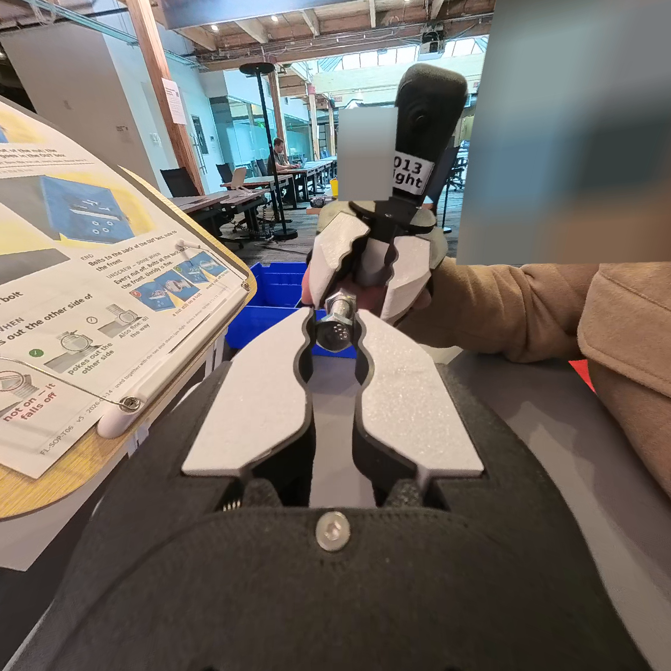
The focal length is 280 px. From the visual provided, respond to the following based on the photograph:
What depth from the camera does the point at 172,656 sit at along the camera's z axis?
0.04 m

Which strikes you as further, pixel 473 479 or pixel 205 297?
pixel 205 297

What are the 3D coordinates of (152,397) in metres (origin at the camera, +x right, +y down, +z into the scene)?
(-0.131, 0.044, 0.203)

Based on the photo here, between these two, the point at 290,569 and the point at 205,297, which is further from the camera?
the point at 205,297

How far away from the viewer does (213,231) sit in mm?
3164

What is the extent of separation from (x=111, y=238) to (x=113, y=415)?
187 millimetres

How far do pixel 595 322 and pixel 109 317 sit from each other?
0.48 m

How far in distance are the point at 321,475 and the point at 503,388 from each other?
11.37 inches

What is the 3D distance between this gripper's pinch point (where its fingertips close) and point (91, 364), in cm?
18.6

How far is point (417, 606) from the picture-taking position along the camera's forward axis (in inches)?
1.61

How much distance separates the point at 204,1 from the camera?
3.20 metres

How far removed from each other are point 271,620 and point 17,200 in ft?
1.16

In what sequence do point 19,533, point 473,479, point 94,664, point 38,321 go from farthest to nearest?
point 19,533, point 38,321, point 473,479, point 94,664

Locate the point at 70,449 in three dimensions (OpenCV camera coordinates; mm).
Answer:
(-160, 69, 170)

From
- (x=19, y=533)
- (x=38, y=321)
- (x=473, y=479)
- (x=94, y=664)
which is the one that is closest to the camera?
(x=94, y=664)

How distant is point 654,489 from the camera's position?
28.5 centimetres

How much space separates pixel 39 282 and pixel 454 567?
300mm

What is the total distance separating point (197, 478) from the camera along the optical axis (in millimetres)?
61

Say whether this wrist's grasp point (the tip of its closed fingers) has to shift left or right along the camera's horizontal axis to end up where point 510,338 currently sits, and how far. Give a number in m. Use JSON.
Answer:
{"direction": "right", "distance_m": 0.244}

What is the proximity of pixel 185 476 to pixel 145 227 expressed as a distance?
344mm

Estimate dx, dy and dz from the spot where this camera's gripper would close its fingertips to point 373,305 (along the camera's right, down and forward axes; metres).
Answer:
(0.032, -0.015, 0.098)

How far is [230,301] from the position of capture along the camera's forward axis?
1.011 ft

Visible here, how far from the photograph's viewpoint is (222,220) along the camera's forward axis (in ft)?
10.51

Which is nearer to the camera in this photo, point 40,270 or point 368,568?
point 368,568

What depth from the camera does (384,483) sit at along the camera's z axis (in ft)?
0.23

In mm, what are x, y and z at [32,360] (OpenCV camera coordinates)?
(-195, 16, 181)

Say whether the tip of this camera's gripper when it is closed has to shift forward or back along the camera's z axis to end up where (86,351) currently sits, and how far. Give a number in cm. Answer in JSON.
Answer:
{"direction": "forward", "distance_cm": 6.1}
